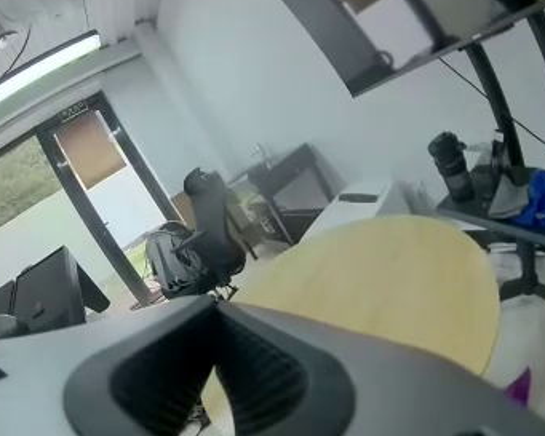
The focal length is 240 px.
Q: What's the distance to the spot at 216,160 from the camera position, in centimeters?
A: 215.1 cm
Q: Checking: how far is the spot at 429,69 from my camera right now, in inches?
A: 28.9 in
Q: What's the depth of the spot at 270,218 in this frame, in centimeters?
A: 173.6 cm
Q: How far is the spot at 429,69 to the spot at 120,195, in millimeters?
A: 2628 mm
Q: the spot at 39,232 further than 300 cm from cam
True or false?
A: false
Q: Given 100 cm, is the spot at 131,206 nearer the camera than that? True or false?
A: false
